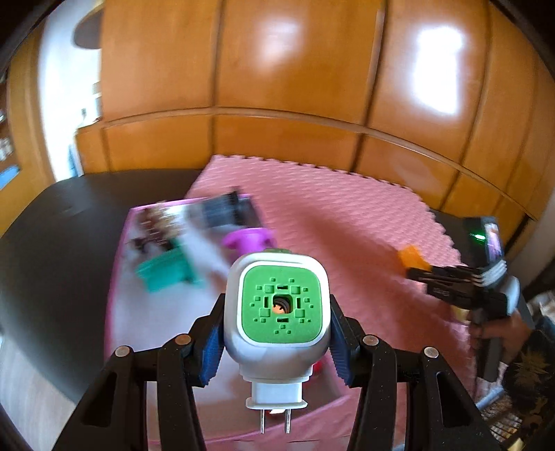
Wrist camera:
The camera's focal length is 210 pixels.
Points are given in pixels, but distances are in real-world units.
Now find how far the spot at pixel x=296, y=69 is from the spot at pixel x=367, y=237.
Approximately 15.8 in.
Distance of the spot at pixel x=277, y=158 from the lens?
Approximately 20.9 in.
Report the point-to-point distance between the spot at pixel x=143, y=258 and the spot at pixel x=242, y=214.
Approximately 5.8 in.
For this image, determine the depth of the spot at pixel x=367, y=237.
Approximately 13.6 in.
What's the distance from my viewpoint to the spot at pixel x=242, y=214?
Approximately 11.1 in.
